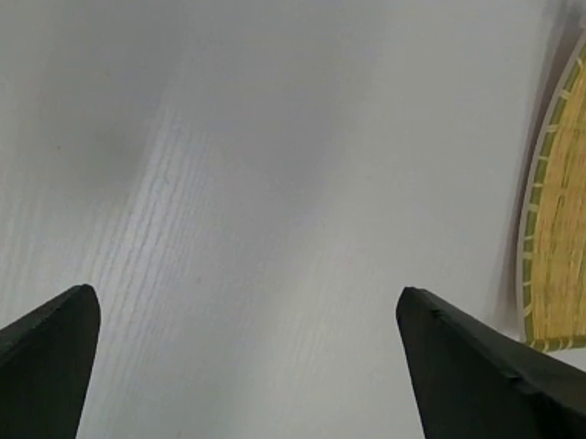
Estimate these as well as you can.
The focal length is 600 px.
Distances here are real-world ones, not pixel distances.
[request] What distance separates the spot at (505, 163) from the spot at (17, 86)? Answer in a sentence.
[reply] The distance of the spot at (505, 163) from the spot at (17, 86) is about 276 millimeters.
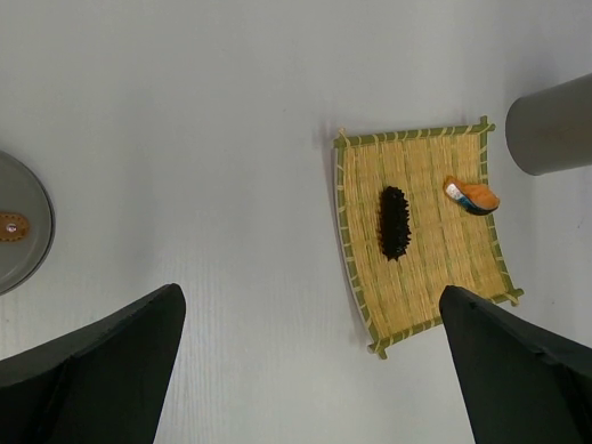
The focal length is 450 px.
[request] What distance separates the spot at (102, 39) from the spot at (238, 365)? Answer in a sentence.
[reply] The distance of the spot at (102, 39) from the spot at (238, 365) is about 284 millimeters.
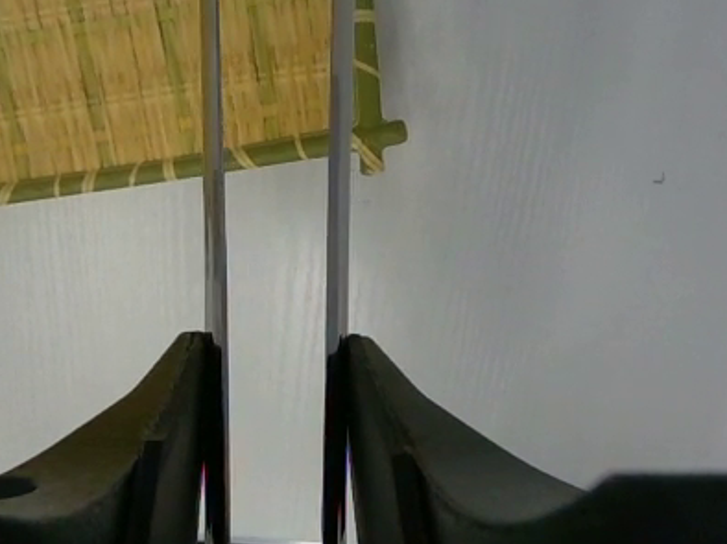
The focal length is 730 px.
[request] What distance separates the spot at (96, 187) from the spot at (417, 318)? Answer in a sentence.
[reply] The distance of the spot at (96, 187) from the spot at (417, 318) is about 145 millimeters.
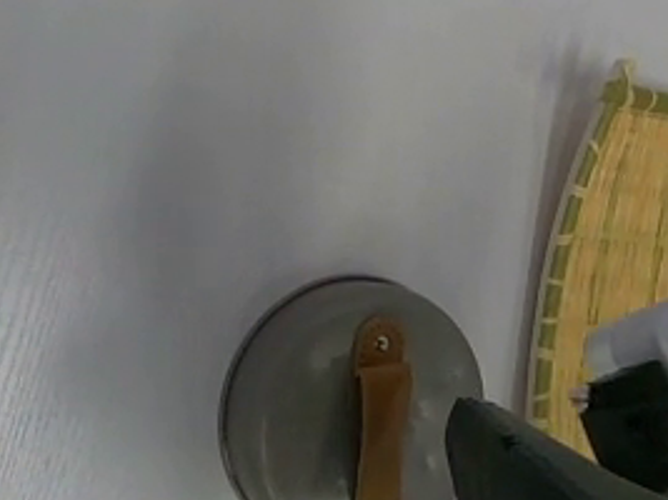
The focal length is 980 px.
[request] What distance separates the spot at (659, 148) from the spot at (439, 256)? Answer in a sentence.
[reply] The distance of the spot at (659, 148) from the spot at (439, 256) is about 116 millimeters.
